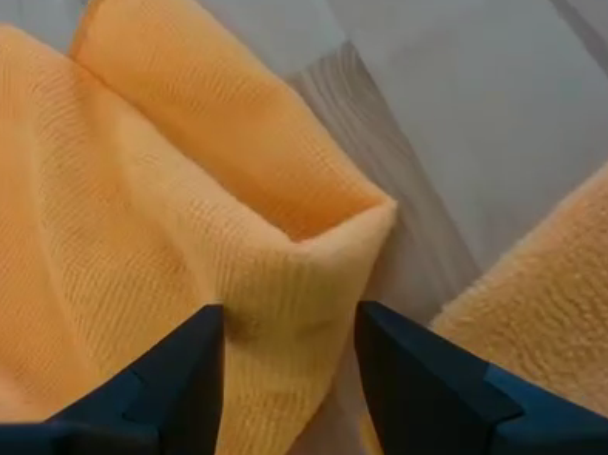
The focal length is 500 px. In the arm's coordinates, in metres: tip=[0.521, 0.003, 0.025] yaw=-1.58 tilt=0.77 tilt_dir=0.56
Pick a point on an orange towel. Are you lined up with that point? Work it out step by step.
Orange towel: at (148, 192)
Spot straight below the gripper: (287, 325)
Offset right in the image ~ -0.037 m
Offset up in the image ~ 0.038 m
Image right, in the arm's axes = (cos(yaw), sin(yaw)) = (cos(-1.58), sin(-1.58)) = (-0.009, -1.000)
Image up, in the arm's axes = (-sin(yaw), cos(yaw)) = (1.000, -0.009)
Move = offset right * image right + offset up * image up = -0.037 * (-0.009, -1.000) + 0.038 * (1.000, -0.009) = (0.038, 0.037) m
New position = tip + move = (0.521, 0.003) + (0.038, 0.037) = (0.559, 0.040) m
Distance to move = sqrt(0.038**2 + 0.037**2) = 0.053 m
Lined up (within 0.02 m)? 0.053 >= 0.02, so no
